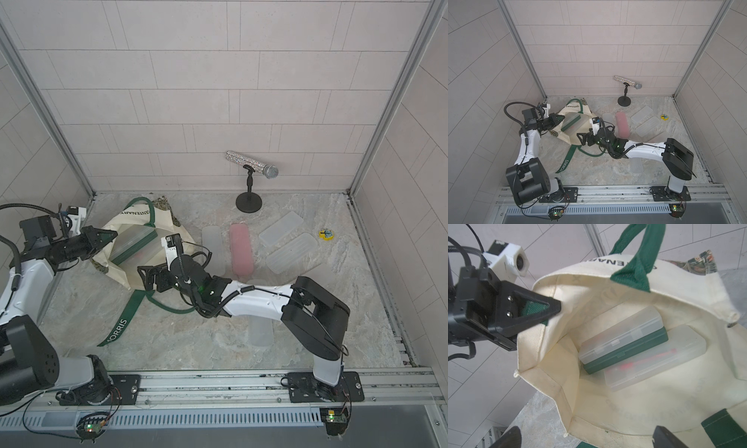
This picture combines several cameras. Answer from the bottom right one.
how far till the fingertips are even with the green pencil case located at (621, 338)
Approximately 21.3 centimeters.
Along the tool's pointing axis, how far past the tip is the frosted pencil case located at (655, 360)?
Approximately 18.3 centimeters.
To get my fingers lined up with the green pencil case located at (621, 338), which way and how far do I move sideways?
7.0 centimeters right.
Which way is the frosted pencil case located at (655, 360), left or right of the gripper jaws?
Right.
